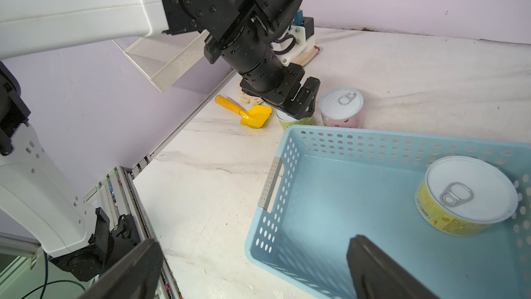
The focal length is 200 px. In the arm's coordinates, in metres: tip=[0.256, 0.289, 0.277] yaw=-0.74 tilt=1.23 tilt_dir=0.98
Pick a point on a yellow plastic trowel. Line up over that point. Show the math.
Yellow plastic trowel: pixel (254, 118)
Where the gripper would land: (315, 293)
Error right in the picture ≈ -0.094 m
Error up in the picture ≈ 0.351 m
Picture right, in the arm's axes = (cos(yaw), sin(yaw)) = (cos(-0.74), sin(-0.74)) = (0.738, -0.674)
Picture up, in the arm's axes = (-sin(yaw), cos(yaw)) = (0.674, 0.738)
Move = error right × picture right + error up × picture up = -0.094 × (0.738, -0.674) + 0.351 × (0.674, 0.738) = (0.167, 0.322) m
Goal = tip + move = (0.256, 0.289) + (0.167, 0.322) = (0.423, 0.611) m
Distance to move = √(0.167² + 0.322²) = 0.363 m
Lined up before the move (within 0.02 m)? 0.363 ≥ 0.02, so no
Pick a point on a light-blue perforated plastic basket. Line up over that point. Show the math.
Light-blue perforated plastic basket: pixel (352, 176)
Where the gripper would land: (315, 293)
Error right in the picture ≈ 0.082 m
Error up in the picture ≈ 0.156 m
Picture right, in the arm's axes = (cos(yaw), sin(yaw)) = (cos(-0.74), sin(-0.74)) = (0.738, -0.674)
Picture up, in the arm's axes = (-sin(yaw), cos(yaw)) = (0.674, 0.738)
Move = error right × picture right + error up × picture up = 0.082 × (0.738, -0.674) + 0.156 × (0.674, 0.738) = (0.166, 0.060) m
Goal = tip + move = (0.256, 0.289) + (0.166, 0.060) = (0.422, 0.349) m
Distance to move = √(0.166² + 0.060²) = 0.177 m
Lined up before the move (within 0.02 m)? 0.177 ≥ 0.02, so no
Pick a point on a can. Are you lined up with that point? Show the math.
Can: pixel (465, 196)
Where the gripper would land: (315, 293)
Error right in the picture ≈ 0.182 m
Error up in the picture ≈ 0.080 m
Picture right, in the arm's axes = (cos(yaw), sin(yaw)) = (cos(-0.74), sin(-0.74)) = (0.738, -0.674)
Picture up, in the arm's axes = (-sin(yaw), cos(yaw)) = (0.674, 0.738)
Move = error right × picture right + error up × picture up = 0.182 × (0.738, -0.674) + 0.080 × (0.674, 0.738) = (0.188, -0.064) m
Goal = tip + move = (0.256, 0.289) + (0.188, -0.064) = (0.444, 0.225) m
Distance to move = √(0.188² + (-0.064)²) = 0.199 m
Lined up (within 0.02 m)? 0.199 ≥ 0.02, so no
